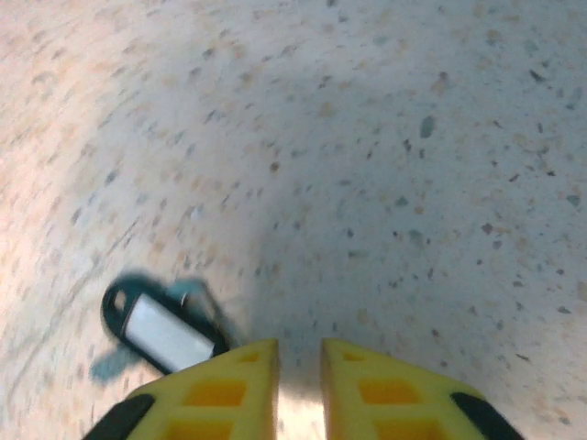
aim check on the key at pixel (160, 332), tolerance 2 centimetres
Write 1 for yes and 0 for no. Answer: 0
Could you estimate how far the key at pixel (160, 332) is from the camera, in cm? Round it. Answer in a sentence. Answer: The distance from the camera to the key at pixel (160, 332) is 11 centimetres.
